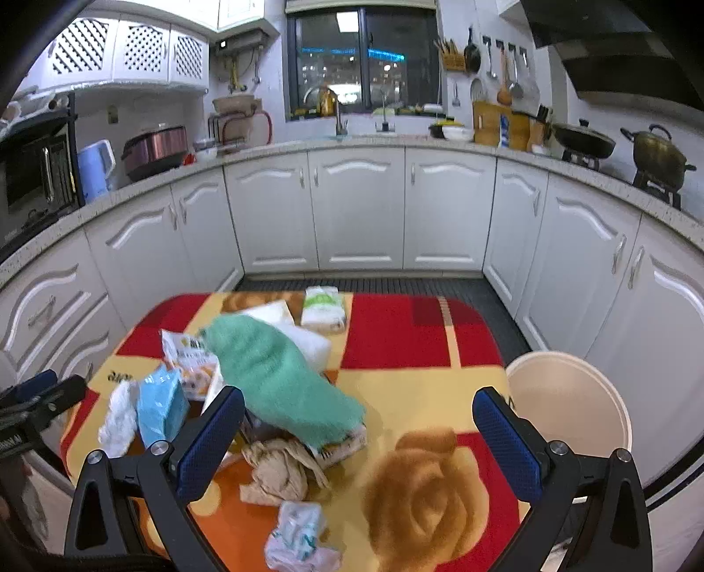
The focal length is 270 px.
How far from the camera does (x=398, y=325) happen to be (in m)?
0.353

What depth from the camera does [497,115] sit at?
103.5cm

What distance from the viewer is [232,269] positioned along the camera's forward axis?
136.0 cm

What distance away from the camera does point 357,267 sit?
57.49 inches

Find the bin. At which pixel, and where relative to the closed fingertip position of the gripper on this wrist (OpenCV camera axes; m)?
[567, 409], offset (0.408, 0.149, 0.248)

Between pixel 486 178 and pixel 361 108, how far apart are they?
1.007 metres

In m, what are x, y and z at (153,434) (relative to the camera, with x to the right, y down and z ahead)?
(-0.166, 0.101, 0.163)

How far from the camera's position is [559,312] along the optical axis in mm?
728

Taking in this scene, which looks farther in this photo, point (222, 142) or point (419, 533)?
point (222, 142)

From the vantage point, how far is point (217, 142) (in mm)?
1421

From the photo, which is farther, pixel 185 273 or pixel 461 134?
pixel 461 134

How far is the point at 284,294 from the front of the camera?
43.6 centimetres

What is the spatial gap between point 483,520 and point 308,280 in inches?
56.64

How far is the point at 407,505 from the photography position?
171 millimetres

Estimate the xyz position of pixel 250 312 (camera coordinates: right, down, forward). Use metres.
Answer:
(-0.137, -0.001, 0.340)

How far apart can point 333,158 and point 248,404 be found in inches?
48.48

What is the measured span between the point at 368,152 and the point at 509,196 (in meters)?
0.677

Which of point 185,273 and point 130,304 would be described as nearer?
point 130,304
